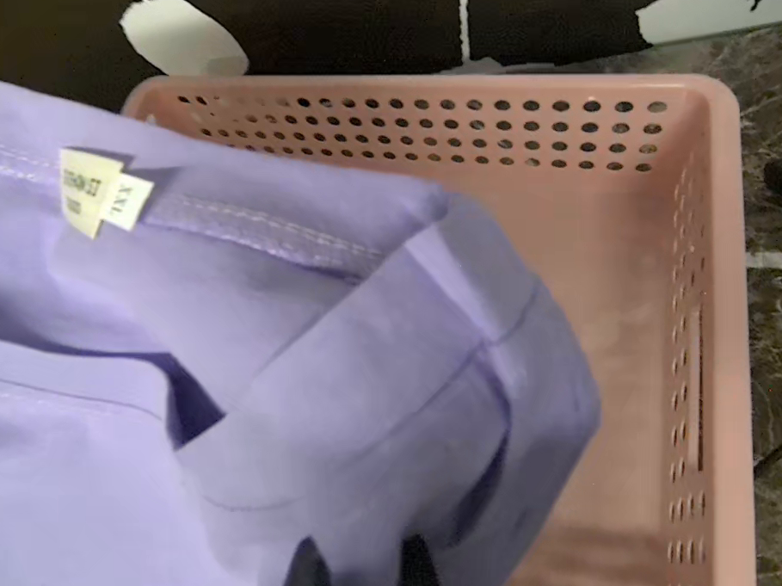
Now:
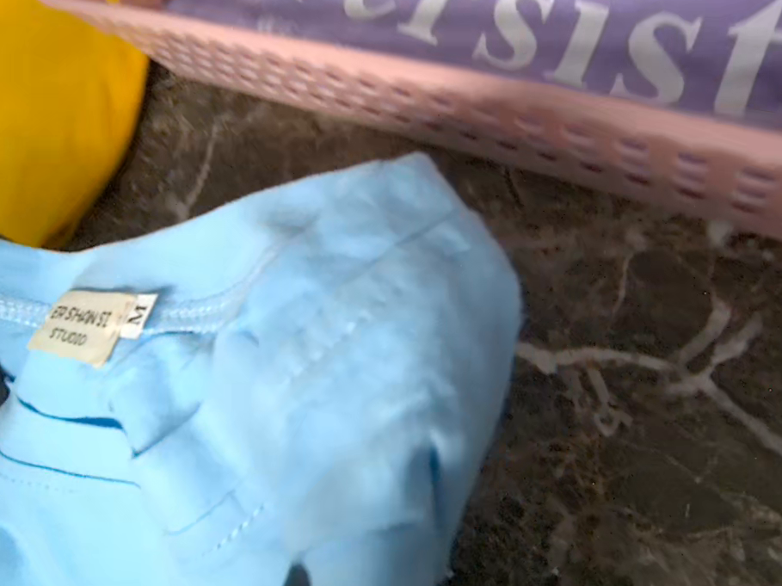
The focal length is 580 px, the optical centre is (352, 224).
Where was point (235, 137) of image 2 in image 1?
hidden
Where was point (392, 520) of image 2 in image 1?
moved
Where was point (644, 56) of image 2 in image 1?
hidden
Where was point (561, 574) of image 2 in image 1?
out of view
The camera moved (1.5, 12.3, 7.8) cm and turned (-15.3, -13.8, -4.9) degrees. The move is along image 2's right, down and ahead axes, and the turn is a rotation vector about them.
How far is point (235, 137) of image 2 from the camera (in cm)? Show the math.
Match in image 1: hidden, so can't triangulate
Depth: about 30.2 cm
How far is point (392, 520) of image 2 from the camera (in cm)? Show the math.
Match in image 1: it moved, so can't triangulate
Depth: about 8.4 cm
